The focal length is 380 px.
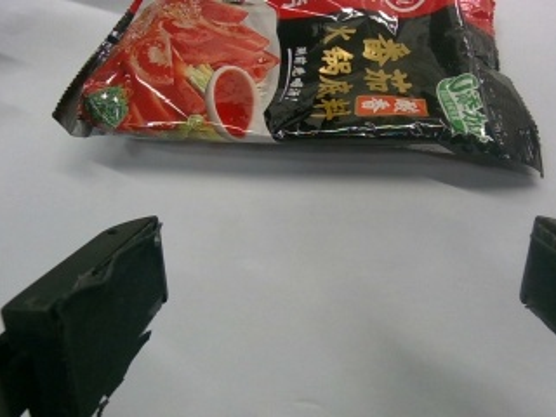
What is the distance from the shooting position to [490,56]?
18.5cm

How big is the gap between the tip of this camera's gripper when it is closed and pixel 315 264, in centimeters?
4.9

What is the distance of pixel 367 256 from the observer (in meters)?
0.156

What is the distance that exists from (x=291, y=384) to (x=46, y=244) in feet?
0.433

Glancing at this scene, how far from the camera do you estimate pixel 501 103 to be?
16.0cm

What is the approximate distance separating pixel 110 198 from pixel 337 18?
157 millimetres

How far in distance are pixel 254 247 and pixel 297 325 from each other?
4.0 cm

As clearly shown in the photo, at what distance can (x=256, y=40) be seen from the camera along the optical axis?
0.208 metres

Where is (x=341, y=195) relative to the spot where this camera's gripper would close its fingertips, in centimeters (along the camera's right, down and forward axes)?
(1.1, -1.3, 6.5)

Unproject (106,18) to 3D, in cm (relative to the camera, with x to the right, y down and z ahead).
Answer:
(-13.4, -15.0, 30.9)

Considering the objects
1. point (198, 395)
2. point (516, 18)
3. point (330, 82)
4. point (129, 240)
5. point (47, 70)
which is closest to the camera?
point (129, 240)

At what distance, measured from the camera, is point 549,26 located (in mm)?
233

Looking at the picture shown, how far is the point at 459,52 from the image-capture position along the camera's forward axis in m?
0.176

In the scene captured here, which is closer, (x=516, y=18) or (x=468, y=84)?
(x=468, y=84)

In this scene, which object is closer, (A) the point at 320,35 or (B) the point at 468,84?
(B) the point at 468,84

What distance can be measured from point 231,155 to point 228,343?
0.097 metres

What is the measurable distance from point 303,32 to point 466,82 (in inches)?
3.70

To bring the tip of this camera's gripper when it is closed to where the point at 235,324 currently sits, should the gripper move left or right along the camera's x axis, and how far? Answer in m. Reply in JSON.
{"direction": "left", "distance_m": 0.035}

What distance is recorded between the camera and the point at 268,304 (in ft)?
0.493

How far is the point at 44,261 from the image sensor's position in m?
0.179

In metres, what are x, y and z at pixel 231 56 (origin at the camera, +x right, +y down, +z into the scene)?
(-0.024, -0.080, 0.200)

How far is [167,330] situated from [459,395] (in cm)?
10.8

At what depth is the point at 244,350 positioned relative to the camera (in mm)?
142

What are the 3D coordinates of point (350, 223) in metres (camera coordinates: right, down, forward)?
(0.032, 0.007, 0.166)

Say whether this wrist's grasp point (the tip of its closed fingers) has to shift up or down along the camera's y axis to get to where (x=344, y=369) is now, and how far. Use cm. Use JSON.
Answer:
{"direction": "down", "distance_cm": 5.0}

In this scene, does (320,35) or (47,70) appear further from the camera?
(47,70)

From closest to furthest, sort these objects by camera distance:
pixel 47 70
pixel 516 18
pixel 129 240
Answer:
1. pixel 129 240
2. pixel 516 18
3. pixel 47 70
